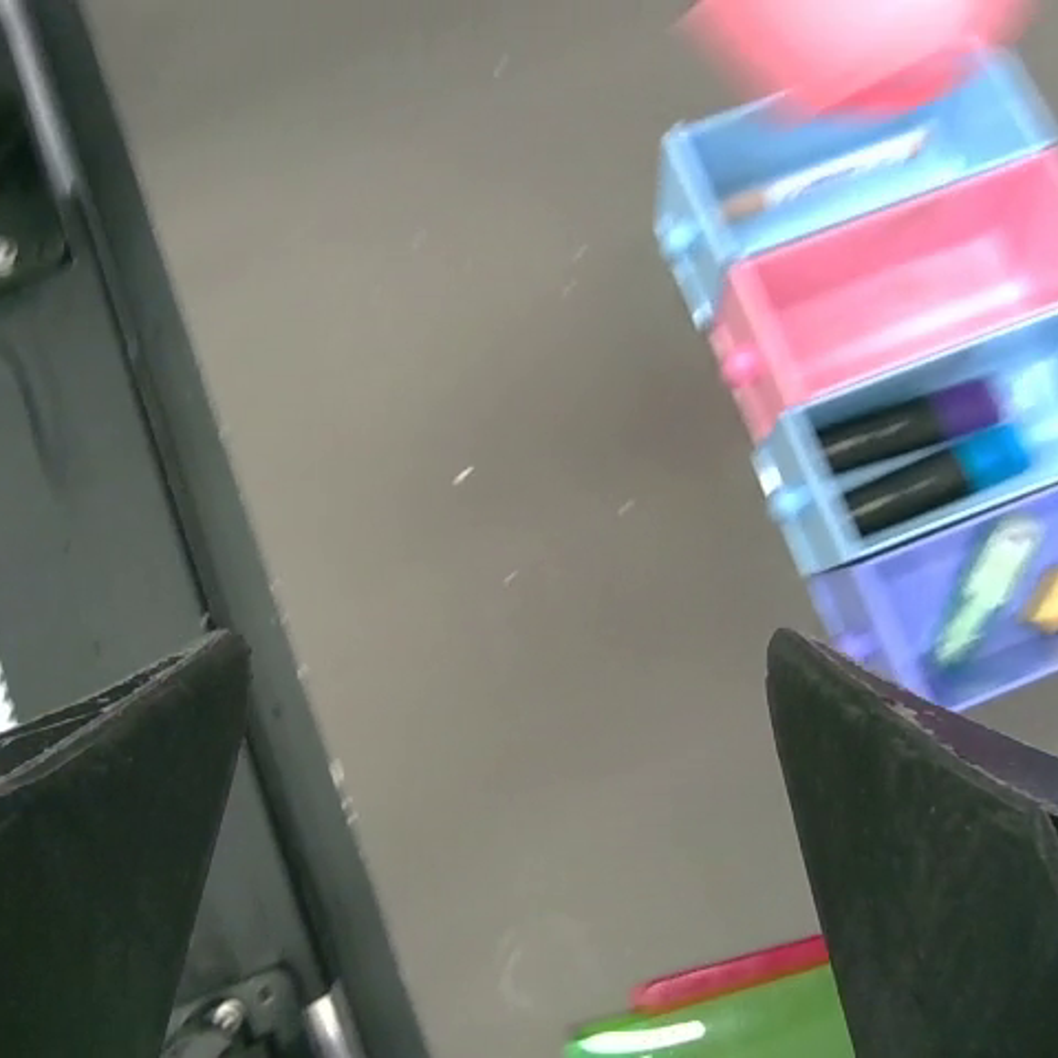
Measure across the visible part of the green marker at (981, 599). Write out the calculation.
True span ≈ 8.5 cm
Edges: (948, 667), (1023, 517)
Span in the image = √((1023 − 948)² + (667 − 517)²) = 168 px
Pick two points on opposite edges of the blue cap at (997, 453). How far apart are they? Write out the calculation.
True span ≈ 3.3 cm
Edges: (964, 470), (1021, 441)
Span in the image = √((1021 − 964)² + (470 − 441)²) = 64 px
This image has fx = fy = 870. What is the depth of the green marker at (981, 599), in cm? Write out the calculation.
Depth = focal length × true span / span in the image = 870 × 8.5 / 168 = 44.0 cm
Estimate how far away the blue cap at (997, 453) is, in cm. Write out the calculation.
Depth = focal length × true span / span in the image = 870 × 3.3 / 64 = 44.9 cm
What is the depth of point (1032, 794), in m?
0.082
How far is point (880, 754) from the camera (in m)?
0.105
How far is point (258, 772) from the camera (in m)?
0.460
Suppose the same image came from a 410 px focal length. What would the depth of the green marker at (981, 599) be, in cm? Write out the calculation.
Depth = focal length × true span / span in the image = 410 × 8.5 / 168 = 20.7 cm
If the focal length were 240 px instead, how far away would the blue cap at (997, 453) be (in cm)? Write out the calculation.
Depth = focal length × true span / span in the image = 240 × 3.3 / 64 = 12.4 cm
